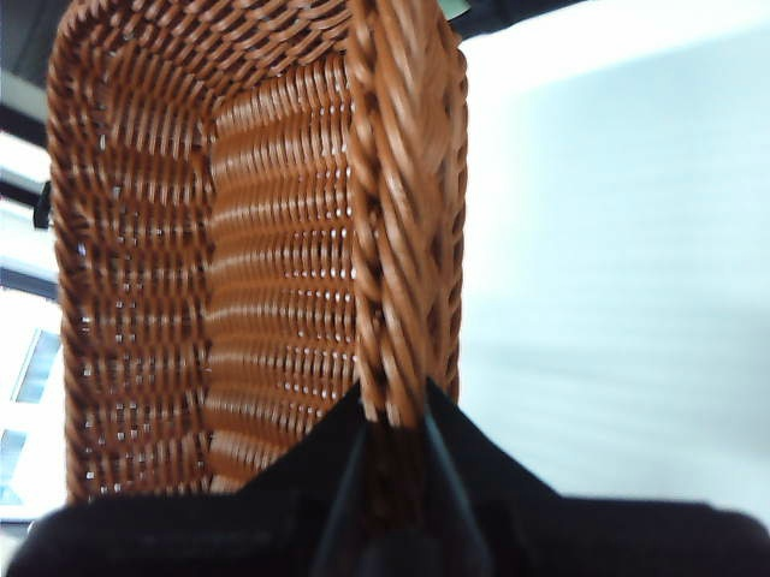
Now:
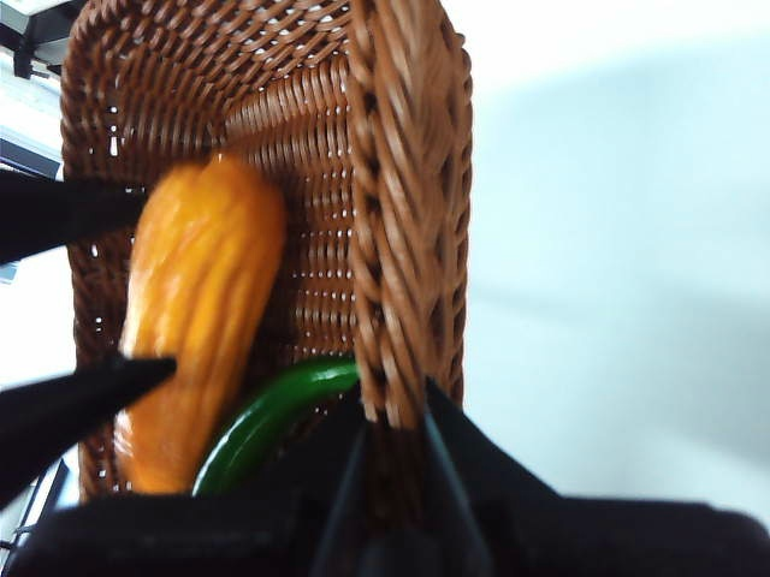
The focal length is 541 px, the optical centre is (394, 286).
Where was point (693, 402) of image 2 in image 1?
[577, 464]
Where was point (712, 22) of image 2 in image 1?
[567, 149]
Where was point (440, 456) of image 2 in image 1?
on the gripper
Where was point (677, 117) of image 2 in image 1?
[548, 227]
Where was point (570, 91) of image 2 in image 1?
[472, 210]
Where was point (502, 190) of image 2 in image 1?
hidden
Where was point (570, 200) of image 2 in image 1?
[478, 299]
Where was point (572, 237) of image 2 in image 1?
[481, 330]
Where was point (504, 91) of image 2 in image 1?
hidden
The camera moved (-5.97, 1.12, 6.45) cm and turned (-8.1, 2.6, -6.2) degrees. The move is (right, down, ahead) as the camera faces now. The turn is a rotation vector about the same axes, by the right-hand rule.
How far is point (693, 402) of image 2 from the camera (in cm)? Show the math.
Same point in image 1: (577, 464)
Lens distortion: small
Corrected for the turn = (577, 464) rotated by (8.1, -2.6, 6.2) degrees = (529, 397)
Shift in x = 529 − 693 = -164 px
Pixels from centre = 529 − 394 = 135 px
Depth = (focal length × move right − pixels from centre × move ahead) / shift = (541 × (-5.97) − 135 × 6.45) / (-164) = (-3229.77 − 870.75) / (-164) = -4100.52 / (-164) = 25.0 cm
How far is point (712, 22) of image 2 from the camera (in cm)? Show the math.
Same point in image 1: (567, 149)
Lens distortion: small
Corrected for the turn = (567, 149) rotated by (8.1, -2.6, 6.2) degrees = (566, 86)
Shift in x = 566 − 712 = -146 px
Pixels from centre = 566 − 394 = 172 px
Depth = (focal length × move right − pixels from centre × move ahead) / shift = (541 × (-5.97) − 172 × 6.45) / (-146) = (-3229.77 − 1109.4) / (-146) = -4339.17 / (-146) = 29.7 cm
